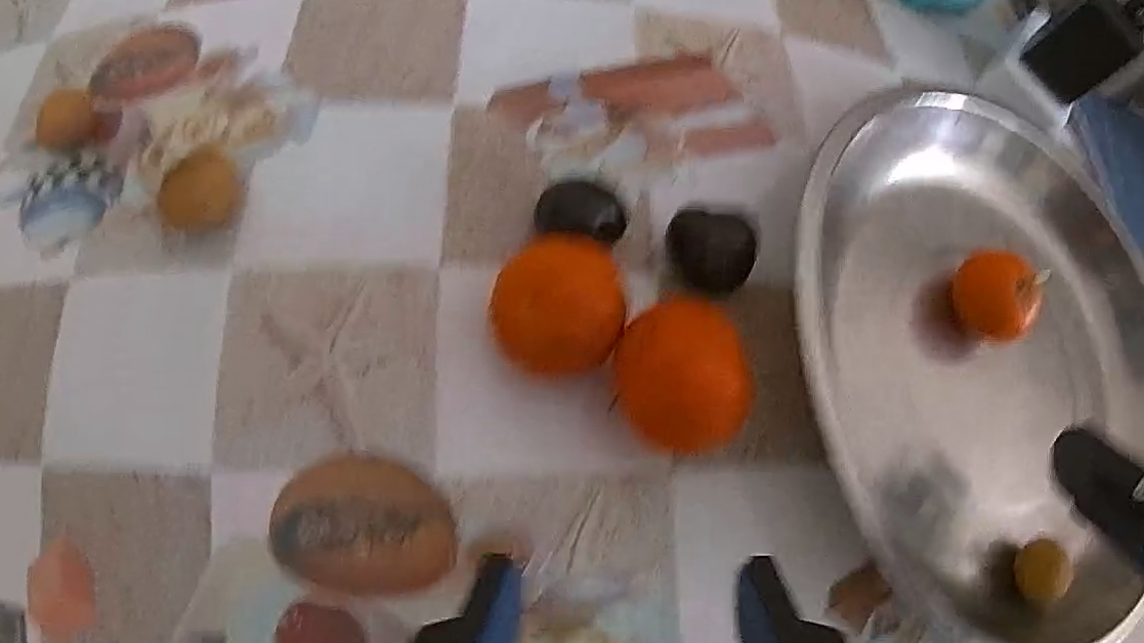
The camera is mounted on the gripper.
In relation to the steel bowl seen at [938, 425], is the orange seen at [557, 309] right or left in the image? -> left
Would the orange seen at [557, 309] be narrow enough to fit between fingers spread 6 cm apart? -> yes
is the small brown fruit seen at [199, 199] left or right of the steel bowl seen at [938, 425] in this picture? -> left
